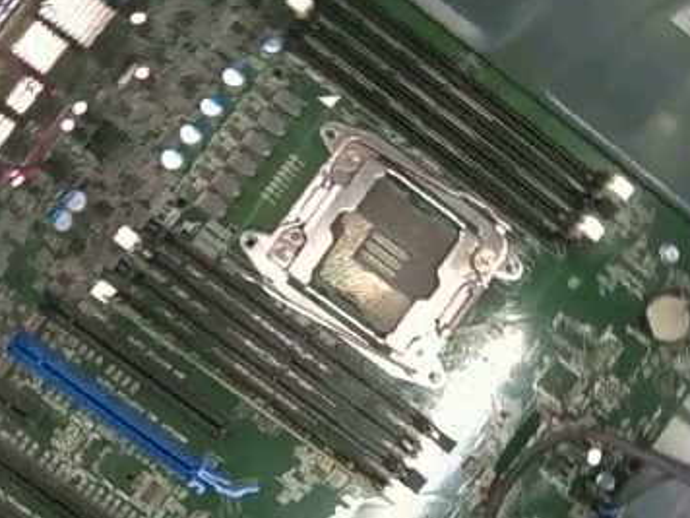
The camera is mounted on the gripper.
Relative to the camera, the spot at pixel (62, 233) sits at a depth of thirty centimetres.
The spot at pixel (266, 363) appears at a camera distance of thirty-one centimetres.
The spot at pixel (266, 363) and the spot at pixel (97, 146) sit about eleven centimetres from each other.
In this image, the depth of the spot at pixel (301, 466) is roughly thirty-two centimetres.
